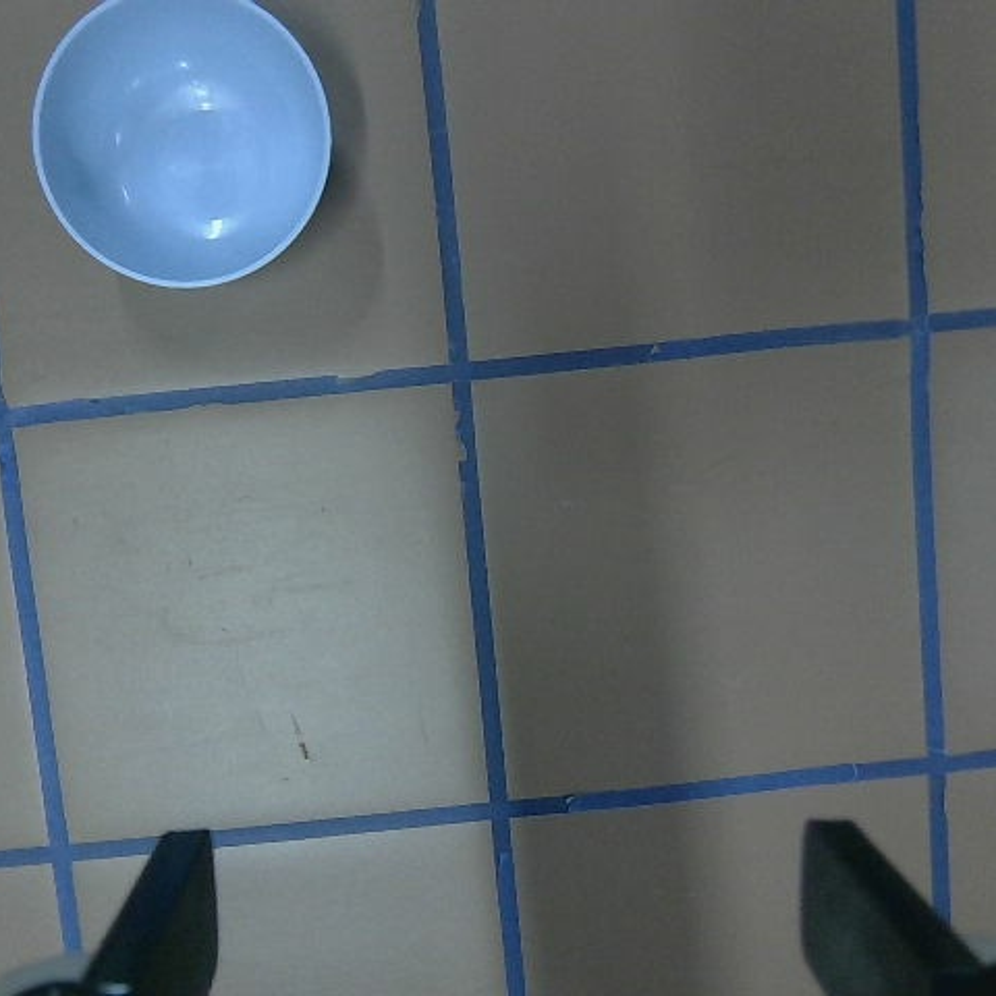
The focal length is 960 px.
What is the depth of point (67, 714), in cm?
52.1
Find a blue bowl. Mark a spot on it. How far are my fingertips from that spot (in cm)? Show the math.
Where the fingertips would meet: pixel (501, 847), depth ≈ 16.0 cm
Blue bowl: pixel (179, 108), depth ≈ 47.8 cm
Ahead = object depth − fingertip depth = 47.8 − 16.0 = 31.8 cm
Right of the fingertips ≈ -13.5 cm
Down from the fingertips ≈ -25.3 cm
Total distance = √(ahead² + right² + down²) = √(31.8² + (-13.5)² + (-25.3)²) = 42.8 cm
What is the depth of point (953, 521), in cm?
51.6
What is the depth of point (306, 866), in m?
0.530
